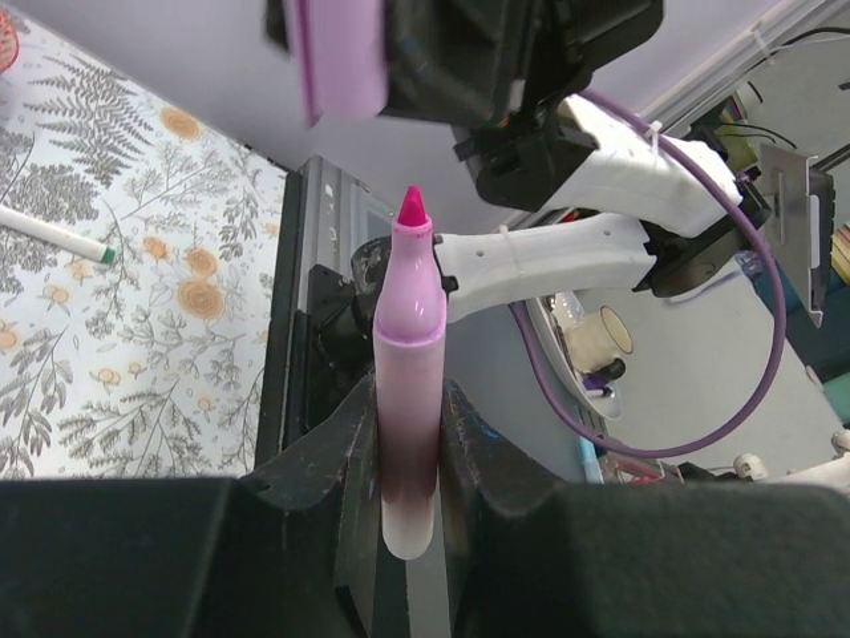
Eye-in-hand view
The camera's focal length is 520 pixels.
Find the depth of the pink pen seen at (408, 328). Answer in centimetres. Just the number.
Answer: 9.9
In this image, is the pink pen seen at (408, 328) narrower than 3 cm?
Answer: Yes.
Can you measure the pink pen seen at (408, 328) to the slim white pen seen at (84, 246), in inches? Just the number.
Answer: 14.6
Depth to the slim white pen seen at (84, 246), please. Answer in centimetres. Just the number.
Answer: 37.7
